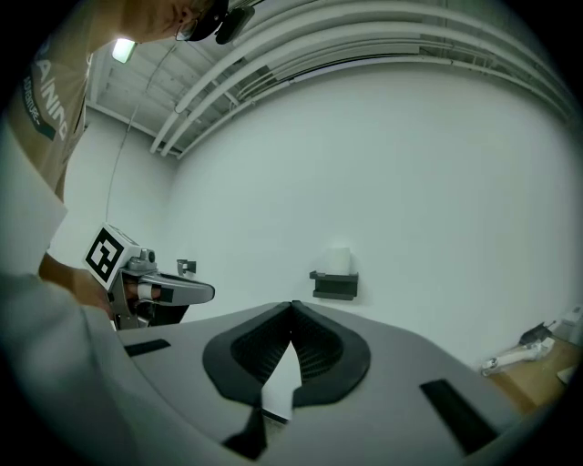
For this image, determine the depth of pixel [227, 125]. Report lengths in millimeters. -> Approx. 1211 mm.
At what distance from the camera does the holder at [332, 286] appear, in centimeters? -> Approx. 51 cm.
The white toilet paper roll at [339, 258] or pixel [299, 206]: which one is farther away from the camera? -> Pixel [299, 206].
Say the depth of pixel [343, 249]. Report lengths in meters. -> Approx. 0.46 m.
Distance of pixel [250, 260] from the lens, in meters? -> Approx. 0.72 m.
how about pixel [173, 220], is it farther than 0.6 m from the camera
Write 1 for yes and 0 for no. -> 1
